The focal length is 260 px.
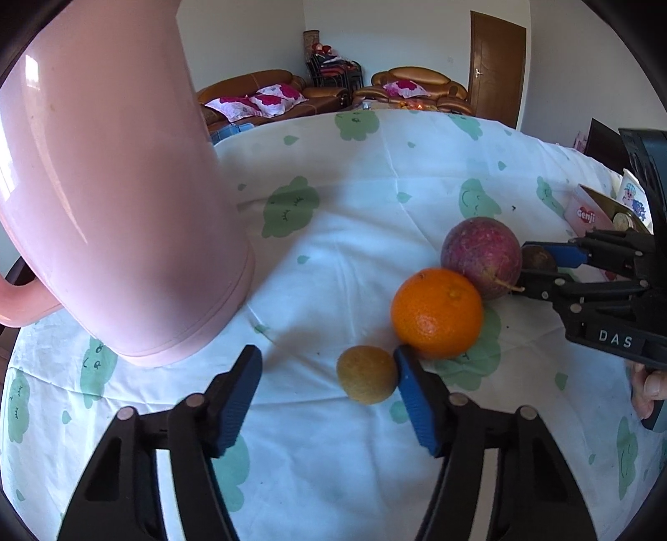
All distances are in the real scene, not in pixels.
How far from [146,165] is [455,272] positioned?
14.9cm

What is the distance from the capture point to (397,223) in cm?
19.3

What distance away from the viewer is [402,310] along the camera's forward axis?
11.3 cm

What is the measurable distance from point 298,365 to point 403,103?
7.153ft

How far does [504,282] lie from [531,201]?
20.3cm

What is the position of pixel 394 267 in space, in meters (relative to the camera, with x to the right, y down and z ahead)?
(0.039, -0.002, 0.161)

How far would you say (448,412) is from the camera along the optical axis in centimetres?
6.6

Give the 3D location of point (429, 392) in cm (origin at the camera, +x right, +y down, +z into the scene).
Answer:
(3.3, 4.1, 7.5)

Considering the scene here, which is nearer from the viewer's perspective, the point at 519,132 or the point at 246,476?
the point at 246,476

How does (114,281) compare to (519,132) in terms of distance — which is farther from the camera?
(519,132)

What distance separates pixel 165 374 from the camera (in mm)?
117

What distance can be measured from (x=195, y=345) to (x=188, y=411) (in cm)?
7.3

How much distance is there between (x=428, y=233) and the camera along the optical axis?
0.607 ft

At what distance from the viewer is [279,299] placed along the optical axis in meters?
0.150

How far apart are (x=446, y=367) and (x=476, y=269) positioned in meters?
0.053

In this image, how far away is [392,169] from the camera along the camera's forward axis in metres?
0.220

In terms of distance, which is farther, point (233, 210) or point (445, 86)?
point (445, 86)

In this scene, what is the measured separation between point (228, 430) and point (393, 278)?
0.123m

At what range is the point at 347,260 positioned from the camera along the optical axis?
166mm

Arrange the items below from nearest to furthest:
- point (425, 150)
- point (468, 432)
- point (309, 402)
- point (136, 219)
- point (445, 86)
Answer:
1. point (468, 432)
2. point (136, 219)
3. point (309, 402)
4. point (425, 150)
5. point (445, 86)

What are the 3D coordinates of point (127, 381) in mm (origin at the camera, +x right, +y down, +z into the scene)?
(-130, 69, 110)

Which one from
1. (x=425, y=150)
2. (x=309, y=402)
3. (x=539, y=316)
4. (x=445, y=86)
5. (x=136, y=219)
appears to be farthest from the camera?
(x=445, y=86)

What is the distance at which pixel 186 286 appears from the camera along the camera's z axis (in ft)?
0.368
